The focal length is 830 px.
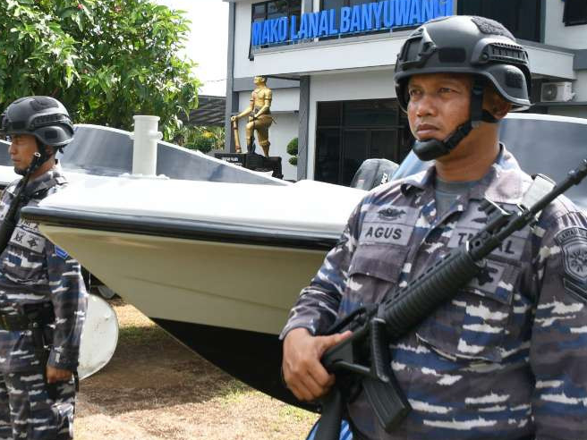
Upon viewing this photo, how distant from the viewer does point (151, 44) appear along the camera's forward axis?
9.27m

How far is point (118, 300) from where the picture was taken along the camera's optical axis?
804 centimetres

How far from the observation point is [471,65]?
171cm

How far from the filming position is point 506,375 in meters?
1.63

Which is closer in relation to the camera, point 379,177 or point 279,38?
point 379,177

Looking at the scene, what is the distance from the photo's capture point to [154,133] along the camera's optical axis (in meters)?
4.19

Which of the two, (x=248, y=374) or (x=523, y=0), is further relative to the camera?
(x=523, y=0)

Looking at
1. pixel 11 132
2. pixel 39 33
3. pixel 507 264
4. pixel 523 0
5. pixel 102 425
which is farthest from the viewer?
pixel 523 0

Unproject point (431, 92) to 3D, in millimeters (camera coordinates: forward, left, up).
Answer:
(1754, -284, 263)

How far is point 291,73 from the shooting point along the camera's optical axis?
17.4m

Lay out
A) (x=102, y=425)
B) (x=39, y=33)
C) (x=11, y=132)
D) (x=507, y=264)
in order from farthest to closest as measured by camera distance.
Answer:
1. (x=39, y=33)
2. (x=102, y=425)
3. (x=11, y=132)
4. (x=507, y=264)

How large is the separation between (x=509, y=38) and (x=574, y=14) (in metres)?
15.1

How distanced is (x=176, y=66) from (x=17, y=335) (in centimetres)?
690

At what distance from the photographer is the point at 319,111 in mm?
18329

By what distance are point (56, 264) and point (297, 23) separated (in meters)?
15.4

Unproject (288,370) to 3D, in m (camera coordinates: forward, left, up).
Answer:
(1.75, 0.01, -0.32)

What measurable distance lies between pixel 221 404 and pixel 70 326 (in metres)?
2.15

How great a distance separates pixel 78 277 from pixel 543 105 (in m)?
13.6

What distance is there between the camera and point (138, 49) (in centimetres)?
925

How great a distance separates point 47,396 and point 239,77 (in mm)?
20370

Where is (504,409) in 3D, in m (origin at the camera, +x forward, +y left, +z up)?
(1.62, -0.40, -0.36)

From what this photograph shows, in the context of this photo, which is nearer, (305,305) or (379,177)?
(305,305)

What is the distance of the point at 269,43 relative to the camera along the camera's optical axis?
18.1 m
